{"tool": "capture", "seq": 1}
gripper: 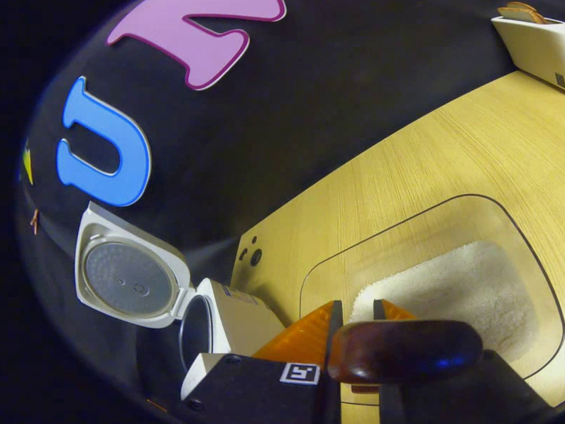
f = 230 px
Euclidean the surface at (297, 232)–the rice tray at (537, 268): 43.6 centimeters
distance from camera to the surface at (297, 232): 49.3 centimeters
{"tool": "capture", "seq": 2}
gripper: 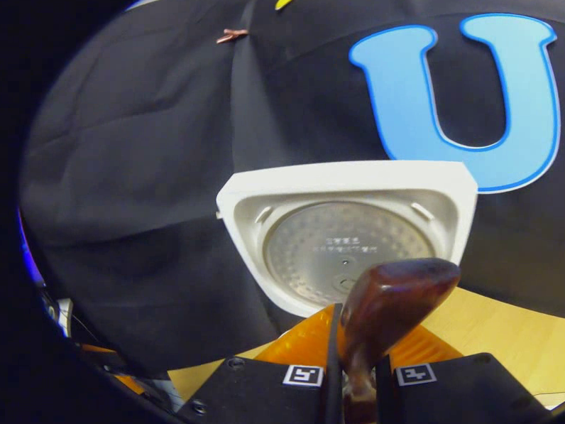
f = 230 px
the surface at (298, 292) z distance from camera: 23.8 centimeters
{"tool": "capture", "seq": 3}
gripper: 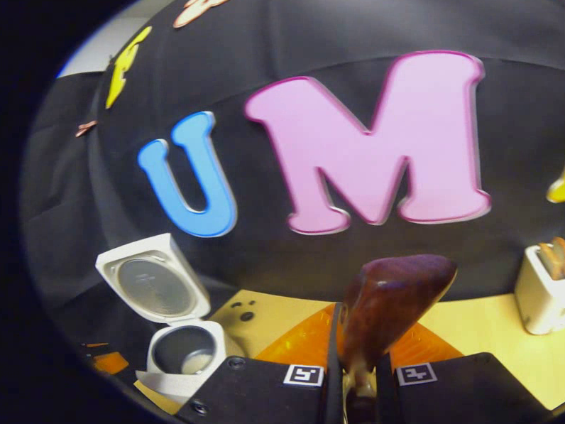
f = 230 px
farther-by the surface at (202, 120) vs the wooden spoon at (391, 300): 32.5 centimeters
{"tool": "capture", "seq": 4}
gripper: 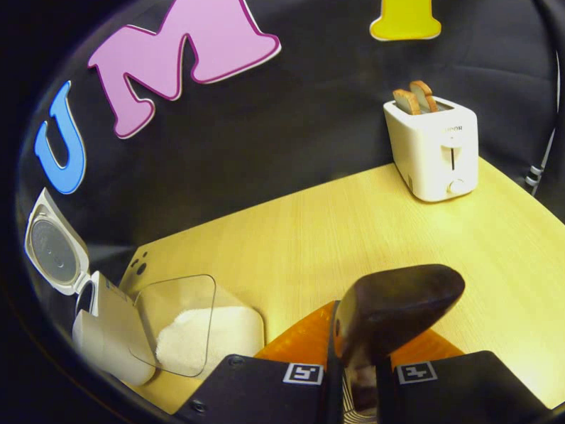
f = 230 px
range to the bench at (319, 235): 38.7 centimeters
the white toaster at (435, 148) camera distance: 25.2 centimeters
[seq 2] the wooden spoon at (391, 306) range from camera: 5.8 centimeters
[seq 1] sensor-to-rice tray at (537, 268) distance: 10.9 centimeters
